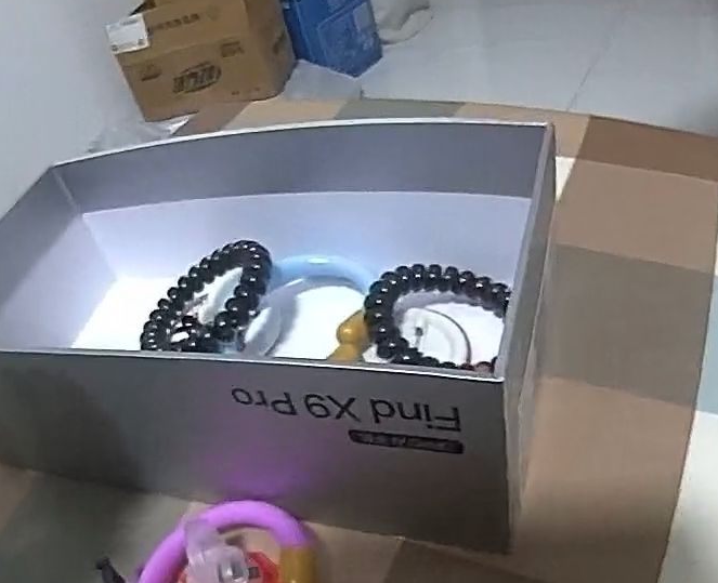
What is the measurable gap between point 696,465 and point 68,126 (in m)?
1.170

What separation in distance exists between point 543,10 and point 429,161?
5.298ft

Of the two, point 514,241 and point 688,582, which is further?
point 514,241

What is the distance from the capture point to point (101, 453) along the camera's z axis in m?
0.176

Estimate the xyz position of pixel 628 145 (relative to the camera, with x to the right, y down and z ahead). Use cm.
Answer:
(11.5, -7.0, 27.4)

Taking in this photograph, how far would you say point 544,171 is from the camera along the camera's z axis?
156 millimetres

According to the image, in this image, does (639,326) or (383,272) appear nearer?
(639,326)

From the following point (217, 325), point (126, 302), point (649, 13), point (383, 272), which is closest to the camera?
point (217, 325)

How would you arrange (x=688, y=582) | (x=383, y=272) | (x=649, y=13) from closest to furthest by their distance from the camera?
(x=688, y=582)
(x=383, y=272)
(x=649, y=13)

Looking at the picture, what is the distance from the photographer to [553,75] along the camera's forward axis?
127.0 cm

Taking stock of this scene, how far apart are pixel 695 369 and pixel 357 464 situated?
107mm

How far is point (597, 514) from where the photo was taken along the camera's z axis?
150 mm

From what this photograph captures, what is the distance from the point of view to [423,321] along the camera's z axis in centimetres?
20.8

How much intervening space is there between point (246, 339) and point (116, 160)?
0.082 m

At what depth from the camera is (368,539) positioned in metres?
0.159

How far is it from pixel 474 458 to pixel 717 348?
0.104m

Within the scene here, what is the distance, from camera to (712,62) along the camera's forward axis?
1.253 meters

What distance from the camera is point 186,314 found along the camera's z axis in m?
0.227

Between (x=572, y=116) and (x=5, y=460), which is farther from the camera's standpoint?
(x=572, y=116)

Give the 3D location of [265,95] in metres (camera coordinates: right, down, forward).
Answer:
(-0.155, -0.345, 1.116)

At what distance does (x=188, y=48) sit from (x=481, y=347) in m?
1.025

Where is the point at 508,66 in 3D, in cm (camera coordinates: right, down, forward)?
(30.3, -48.8, 133.3)

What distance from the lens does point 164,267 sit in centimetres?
26.0
